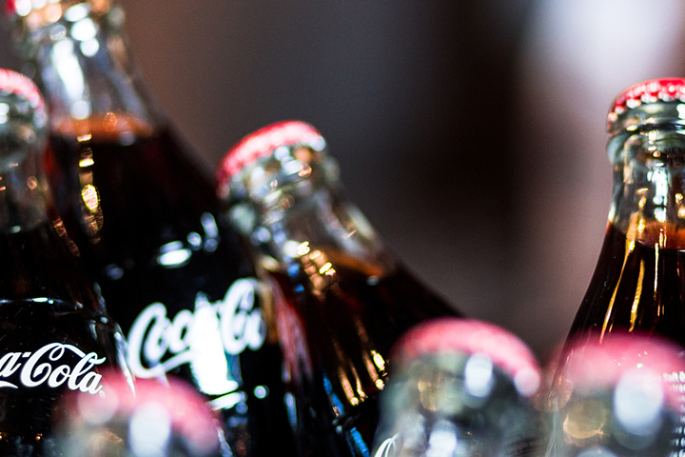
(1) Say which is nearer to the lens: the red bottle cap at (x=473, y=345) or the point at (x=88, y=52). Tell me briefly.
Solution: The red bottle cap at (x=473, y=345) is closest.
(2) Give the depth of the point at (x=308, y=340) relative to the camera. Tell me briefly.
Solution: Its depth is about 45.1 cm.
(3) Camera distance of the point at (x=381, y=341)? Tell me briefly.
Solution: Approximately 43.7 cm.
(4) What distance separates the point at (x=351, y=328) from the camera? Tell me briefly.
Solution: The depth is 44.3 cm.
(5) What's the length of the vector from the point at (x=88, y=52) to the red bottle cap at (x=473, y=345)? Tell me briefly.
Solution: I'd say 21.2 cm.
